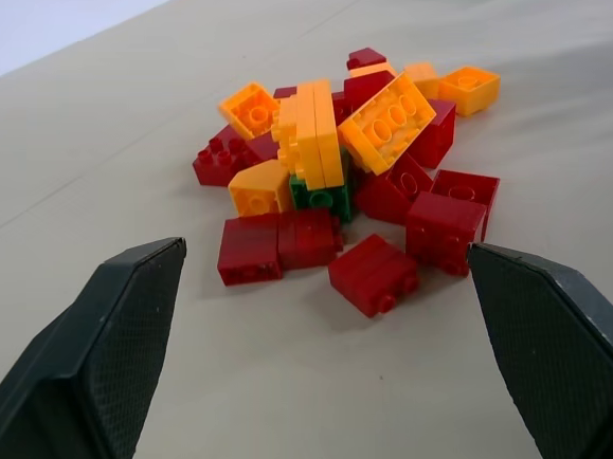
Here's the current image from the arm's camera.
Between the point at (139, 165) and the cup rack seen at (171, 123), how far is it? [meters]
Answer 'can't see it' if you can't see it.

can't see it

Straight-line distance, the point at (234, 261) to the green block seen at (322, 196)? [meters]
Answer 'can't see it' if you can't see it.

0.056

